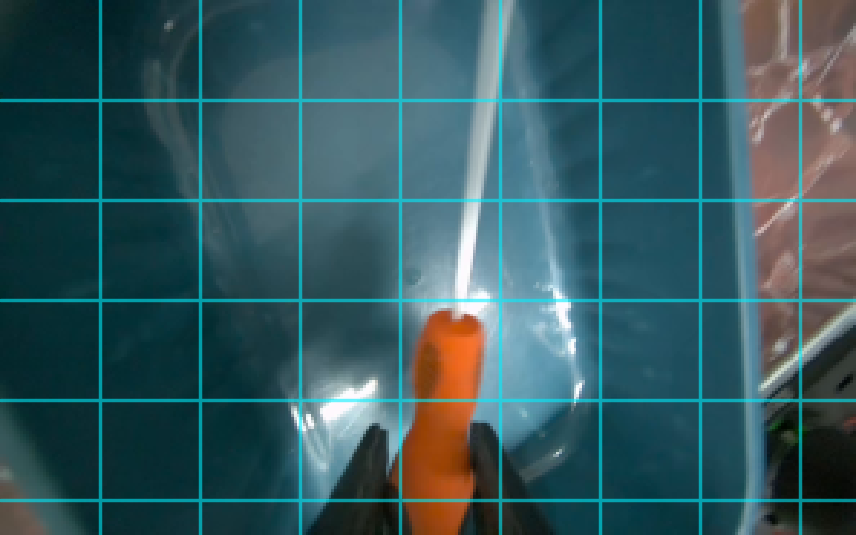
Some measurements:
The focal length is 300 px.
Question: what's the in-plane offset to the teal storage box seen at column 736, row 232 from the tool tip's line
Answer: Just 8.1 centimeters to the right and 6.0 centimeters up.

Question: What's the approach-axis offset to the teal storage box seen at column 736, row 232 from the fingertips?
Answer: I'd say 1.2 centimeters.

